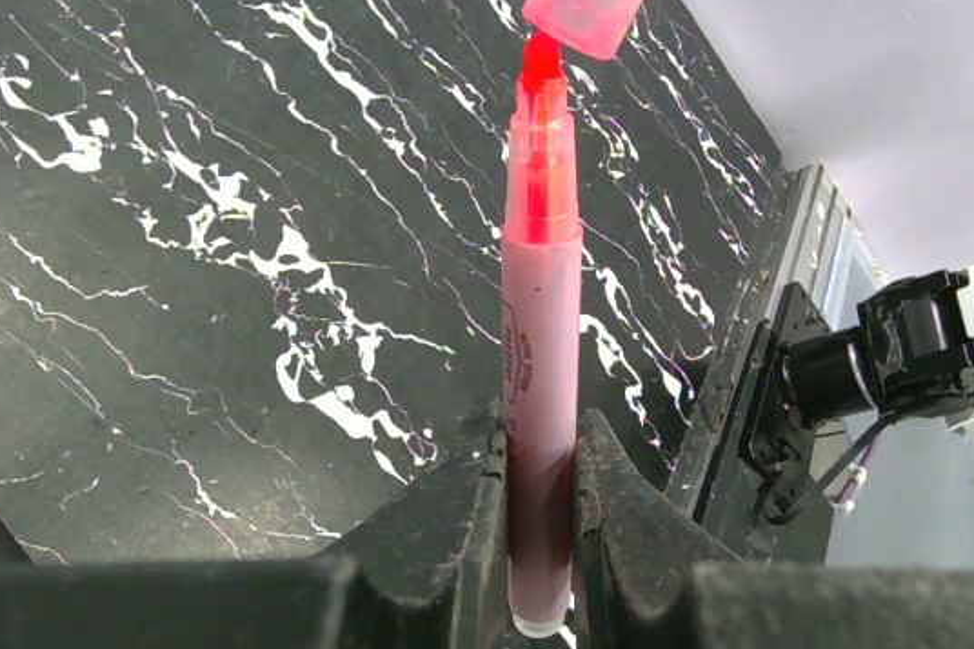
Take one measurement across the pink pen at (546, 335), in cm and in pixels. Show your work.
Actual span ~ 1.0 cm
Edges: (502, 335), (576, 335)
Span in the image = 576 - 502 = 74 px
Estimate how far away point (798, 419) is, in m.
0.580
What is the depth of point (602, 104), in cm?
53.9
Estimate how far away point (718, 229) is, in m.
0.607
